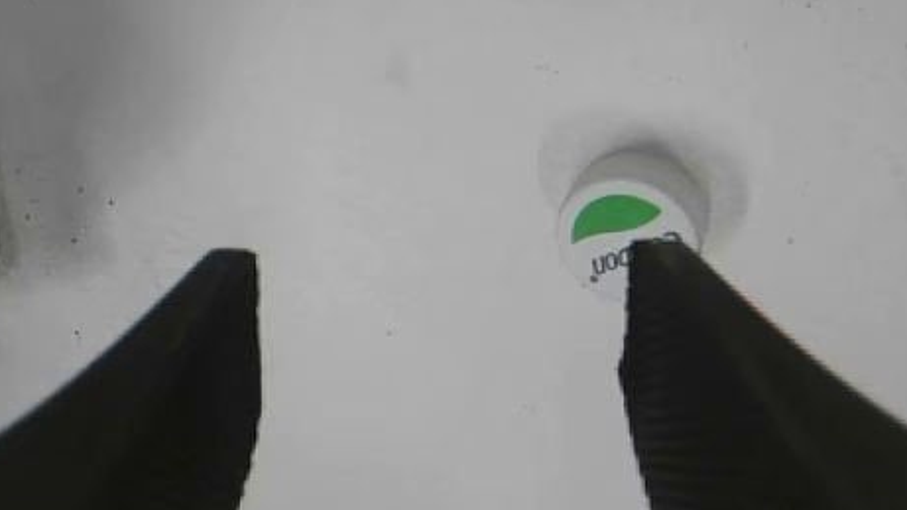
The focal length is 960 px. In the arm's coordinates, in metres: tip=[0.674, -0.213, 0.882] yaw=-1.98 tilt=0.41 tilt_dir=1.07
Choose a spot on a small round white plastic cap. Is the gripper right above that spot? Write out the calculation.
Small round white plastic cap: at (634, 197)
Going straight down, the gripper lands at: (615, 75)
Offset right in the picture ~ 0.009 m
Offset up in the picture ~ -0.020 m
Picture right, in the arm's axes = (cos(yaw), sin(yaw)) = (cos(-1.98), sin(-1.98)) = (-0.398, -0.917)
Picture up, in the arm's axes = (-sin(yaw), cos(yaw)) = (0.917, -0.398)
Move = offset right * picture right + offset up * picture up = 0.009 * (-0.398, -0.917) + (-0.020) * (0.917, -0.398) = (-0.022, 0.000) m
Goal = tip + move = (0.674, -0.213) + (-0.022, 0.000) = (0.652, -0.213) m
Length of the move = sqrt((-0.022)**2 + 0.000**2) = 0.022 m
Lined up (within 0.02 m)? 0.022 >= 0.02, so no
